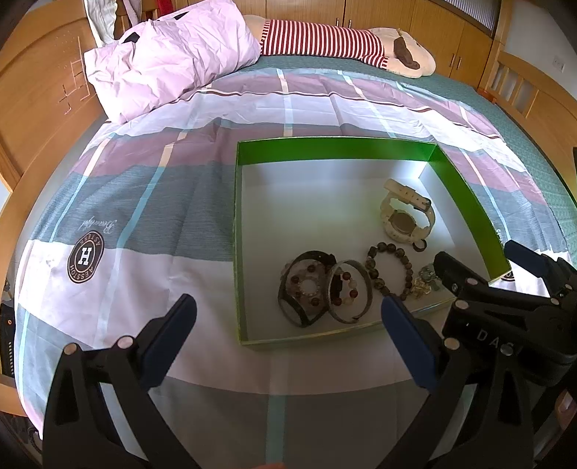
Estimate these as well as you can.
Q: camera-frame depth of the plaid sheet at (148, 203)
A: ~0.270 m
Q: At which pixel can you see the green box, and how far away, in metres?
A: (336, 148), 0.251 m
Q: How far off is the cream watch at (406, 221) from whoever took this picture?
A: ~0.243 m
